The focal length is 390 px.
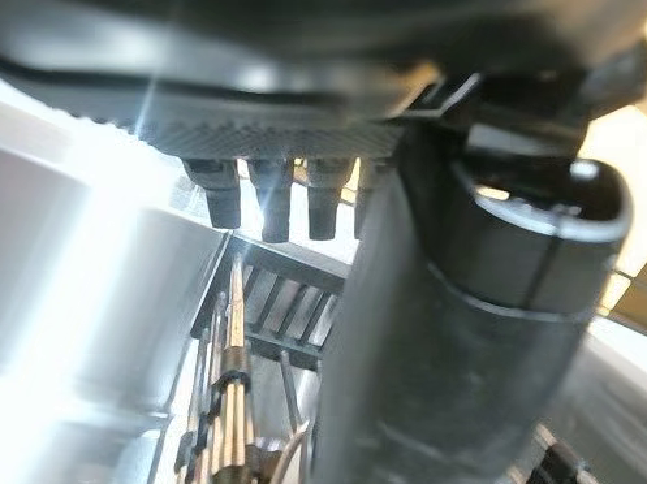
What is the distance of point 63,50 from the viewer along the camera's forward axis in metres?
0.049

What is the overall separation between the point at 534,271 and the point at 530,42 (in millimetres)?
27

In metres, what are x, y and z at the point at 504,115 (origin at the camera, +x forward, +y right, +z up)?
(0.052, 0.023, 0.016)

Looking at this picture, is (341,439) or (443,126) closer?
(443,126)

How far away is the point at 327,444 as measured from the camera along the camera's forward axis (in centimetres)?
8.1

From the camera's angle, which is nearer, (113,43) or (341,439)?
(113,43)

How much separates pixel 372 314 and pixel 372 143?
0.099ft

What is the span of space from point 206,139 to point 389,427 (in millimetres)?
63

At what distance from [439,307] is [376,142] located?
0.032 metres

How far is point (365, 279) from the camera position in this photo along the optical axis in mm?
64

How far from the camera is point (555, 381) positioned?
6.2 cm

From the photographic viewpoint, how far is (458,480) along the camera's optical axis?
0.232ft

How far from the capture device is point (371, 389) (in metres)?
0.069

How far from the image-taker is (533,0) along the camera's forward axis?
0.043 metres

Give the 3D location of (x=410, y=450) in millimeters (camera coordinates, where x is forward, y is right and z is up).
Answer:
(70, 16, -38)

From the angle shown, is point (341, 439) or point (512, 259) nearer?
point (512, 259)

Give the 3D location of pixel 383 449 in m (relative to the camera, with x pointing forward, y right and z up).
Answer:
(0.072, 0.011, -0.039)

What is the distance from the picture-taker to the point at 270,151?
7.8 centimetres

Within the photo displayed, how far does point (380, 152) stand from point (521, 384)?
0.045m

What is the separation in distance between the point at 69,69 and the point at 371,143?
0.150 feet

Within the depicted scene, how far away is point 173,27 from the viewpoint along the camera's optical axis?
0.046 metres
